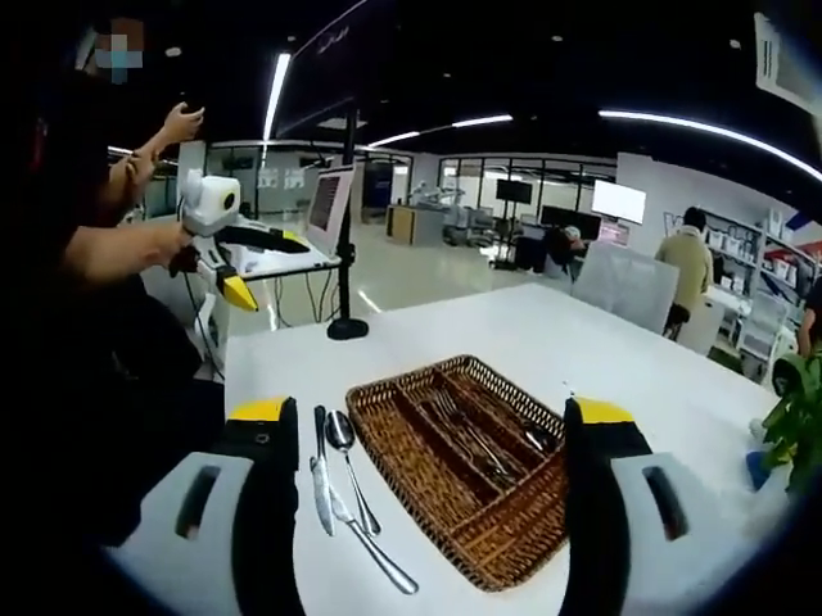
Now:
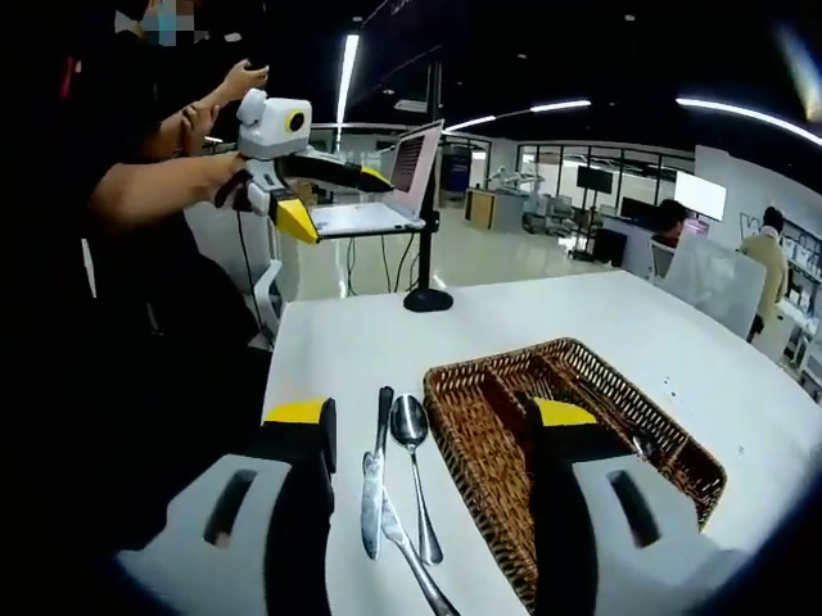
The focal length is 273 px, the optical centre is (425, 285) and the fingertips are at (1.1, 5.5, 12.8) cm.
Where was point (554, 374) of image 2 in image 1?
[452, 385]
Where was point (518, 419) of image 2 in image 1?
[421, 423]
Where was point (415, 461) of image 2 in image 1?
[348, 460]
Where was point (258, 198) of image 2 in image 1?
[207, 273]
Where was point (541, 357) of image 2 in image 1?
[441, 373]
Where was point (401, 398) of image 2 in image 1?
[331, 413]
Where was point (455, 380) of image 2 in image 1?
[371, 396]
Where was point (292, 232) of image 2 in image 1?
[235, 303]
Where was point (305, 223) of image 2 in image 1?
[244, 295]
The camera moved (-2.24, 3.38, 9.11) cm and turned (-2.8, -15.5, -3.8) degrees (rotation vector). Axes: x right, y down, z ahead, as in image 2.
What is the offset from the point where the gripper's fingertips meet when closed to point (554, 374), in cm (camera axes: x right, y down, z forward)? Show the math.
Match in image 1: (452, 385)
Lens distortion: too large to triangulate
Depth by eye ≈ 31.4 cm
Right of the camera ≈ 16.8 cm
Down from the camera ≈ 11.6 cm
Offset = (right, down, depth) − fingertips = (16.8, 11.6, 31.4) − (1.1, 5.5, 12.8) = (15.7, 6.1, 18.6) cm
If I closed now, would that point be between the fingertips? no
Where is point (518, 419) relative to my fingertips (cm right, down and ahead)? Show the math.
Match in image 1: (421, 423)
Lens distortion: too large to triangulate
Depth by eye ≈ 25.9 cm
Right of the camera ≈ 10.1 cm
Down from the camera ≈ 14.6 cm
Offset = (right, down, depth) − fingertips = (10.1, 14.6, 25.9) − (1.1, 5.5, 12.8) = (9.0, 9.1, 13.1) cm
If I closed now, would that point be between the fingertips? no
